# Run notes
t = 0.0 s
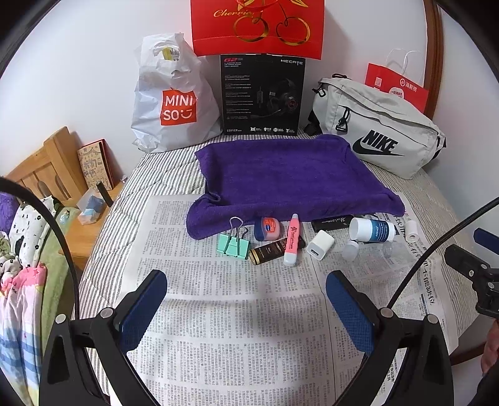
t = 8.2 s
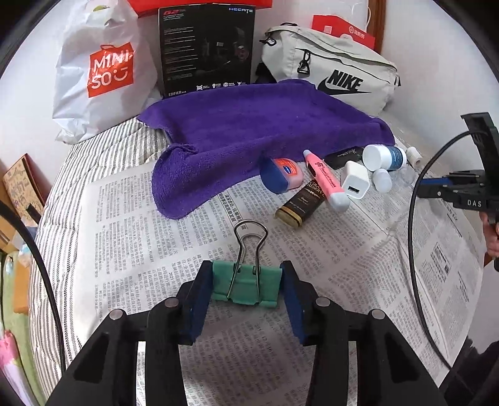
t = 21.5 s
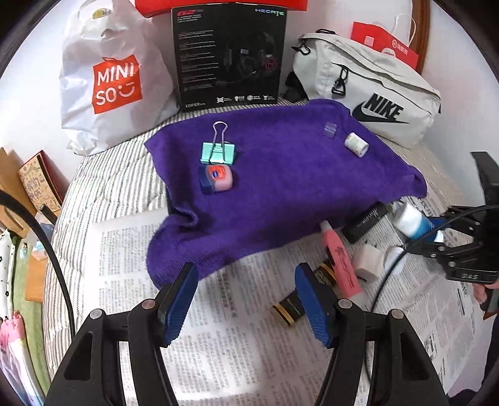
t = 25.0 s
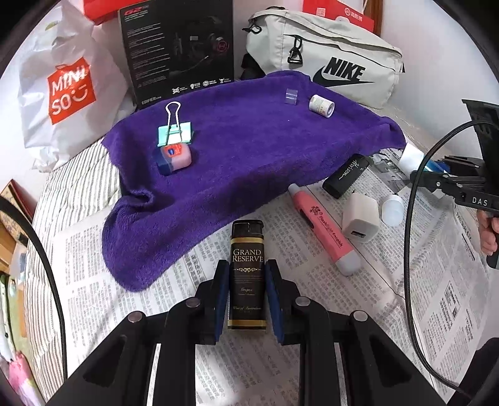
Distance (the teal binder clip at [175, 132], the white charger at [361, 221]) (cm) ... 21.0
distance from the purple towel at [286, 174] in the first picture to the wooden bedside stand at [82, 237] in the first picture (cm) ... 67.6
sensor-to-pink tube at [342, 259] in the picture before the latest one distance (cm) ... 14.8
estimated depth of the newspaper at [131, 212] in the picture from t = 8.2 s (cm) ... 15.4
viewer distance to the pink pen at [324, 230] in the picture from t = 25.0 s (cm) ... 13.3
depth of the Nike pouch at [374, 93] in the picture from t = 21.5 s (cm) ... 26.0
